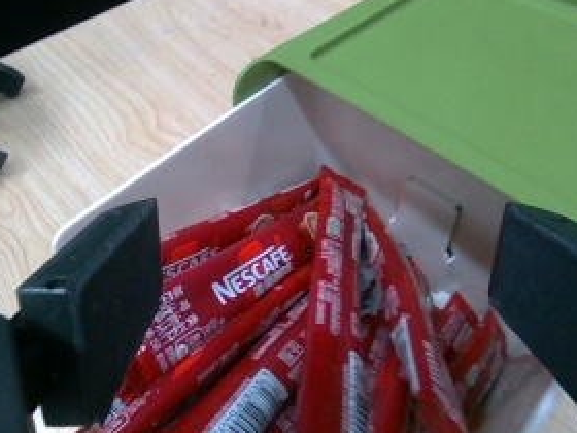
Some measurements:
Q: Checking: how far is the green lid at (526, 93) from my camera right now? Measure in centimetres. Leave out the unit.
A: 15.4
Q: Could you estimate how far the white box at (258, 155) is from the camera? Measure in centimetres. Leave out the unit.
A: 19.4
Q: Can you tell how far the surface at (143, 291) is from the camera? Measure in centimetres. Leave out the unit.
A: 8.6
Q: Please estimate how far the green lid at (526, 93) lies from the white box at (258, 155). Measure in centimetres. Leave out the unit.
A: 10.4
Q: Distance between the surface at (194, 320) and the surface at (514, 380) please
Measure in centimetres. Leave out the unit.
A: 13.3
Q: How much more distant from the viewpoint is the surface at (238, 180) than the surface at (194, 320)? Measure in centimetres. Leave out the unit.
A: 4.5
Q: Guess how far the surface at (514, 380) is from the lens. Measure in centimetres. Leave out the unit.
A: 18.5
